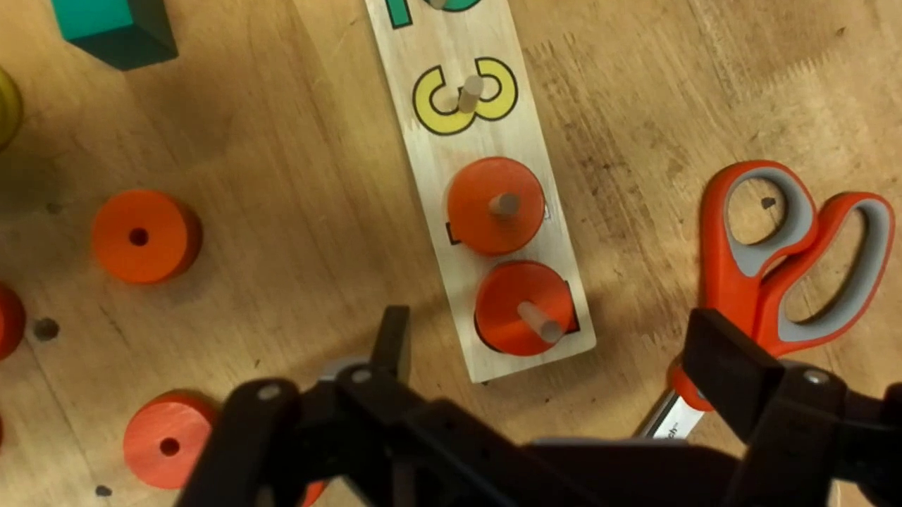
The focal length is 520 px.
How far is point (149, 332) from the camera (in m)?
0.21
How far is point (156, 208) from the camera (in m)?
0.19
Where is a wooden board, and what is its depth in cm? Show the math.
Position in the image: (485, 126)
Edges: (418, 193), (548, 157)
Apparent span = √((548 − 418)² + (193 − 157)²) = 135 px
Physical span ≈ 5.5 cm
Depth = focal length × physical span ÷ apparent span = 520 × 5.5 ÷ 135 = 21.2 cm
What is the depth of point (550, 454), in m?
0.09
